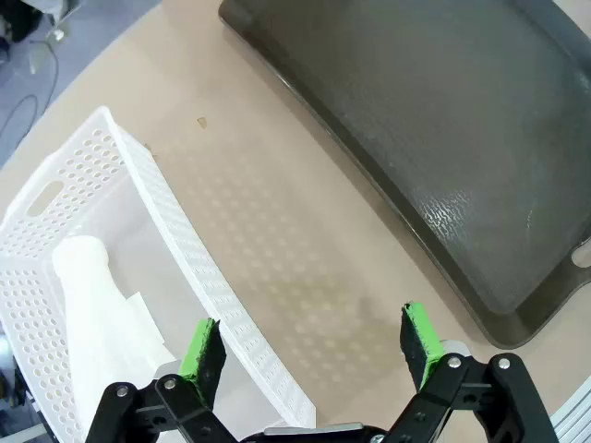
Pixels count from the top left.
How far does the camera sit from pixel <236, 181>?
approx. 10.6 inches

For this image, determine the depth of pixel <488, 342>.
approx. 8.9 inches

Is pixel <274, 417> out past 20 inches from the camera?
no

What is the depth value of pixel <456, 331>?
approx. 9.1 inches

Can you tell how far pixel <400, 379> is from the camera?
approx. 9.2 inches

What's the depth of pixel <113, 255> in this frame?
approx. 11.0 inches

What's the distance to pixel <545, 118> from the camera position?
approx. 9.2 inches

